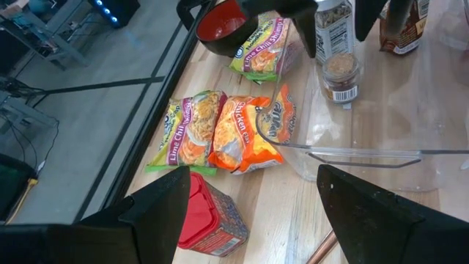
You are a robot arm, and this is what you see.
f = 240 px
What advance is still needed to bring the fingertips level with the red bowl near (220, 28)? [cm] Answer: Looks like 39.6 centimeters.
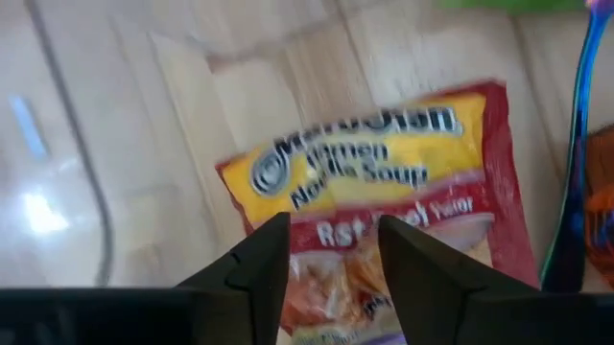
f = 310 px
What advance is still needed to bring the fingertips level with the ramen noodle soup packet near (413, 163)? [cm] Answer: Looks like 2.6 centimeters.
